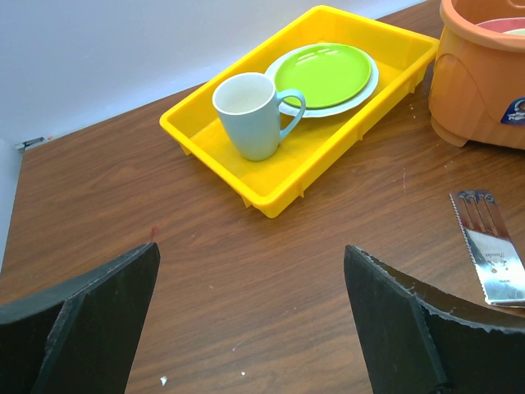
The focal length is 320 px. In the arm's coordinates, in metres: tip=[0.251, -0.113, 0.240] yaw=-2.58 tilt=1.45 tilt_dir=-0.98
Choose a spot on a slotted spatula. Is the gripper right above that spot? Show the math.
Slotted spatula: pixel (495, 256)
Going straight down, the gripper lands at: (302, 345)
Gap right in the image ≈ 0.215 m
Gap up in the image ≈ 0.080 m
Image right, in the arm's axes = (cos(yaw), sin(yaw)) = (cos(-2.58), sin(-2.58)) = (-0.846, -0.533)
Image up, in the arm's axes = (-sin(yaw), cos(yaw)) = (0.533, -0.846)
Move = gap right × image right + gap up × image up = 0.215 × (-0.846, -0.533) + 0.080 × (0.533, -0.846) = (-0.139, -0.182) m
Target = tip + move = (0.251, -0.113) + (-0.139, -0.182) = (0.112, -0.295) m
Distance to move = √((-0.139)² + (-0.182)²) = 0.229 m
Lined up (within 0.02 m)? 0.229 ≥ 0.02, so no
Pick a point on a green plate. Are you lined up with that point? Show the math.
Green plate: pixel (330, 73)
Going straight down, the gripper lands at: (302, 345)
Gap right in the image ≈ 0.075 m
Gap up in the image ≈ 0.382 m
Image right, in the arm's axes = (cos(yaw), sin(yaw)) = (cos(-2.58), sin(-2.58)) = (-0.846, -0.533)
Image up, in the arm's axes = (-sin(yaw), cos(yaw)) = (0.533, -0.846)
Move = gap right × image right + gap up × image up = 0.075 × (-0.846, -0.533) + 0.382 × (0.533, -0.846) = (0.140, -0.363) m
Target = tip + move = (0.251, -0.113) + (0.140, -0.363) = (0.391, -0.476) m
Distance to move = √(0.140² + (-0.363)²) = 0.389 m
Lined up (within 0.02 m)? 0.389 ≥ 0.02, so no
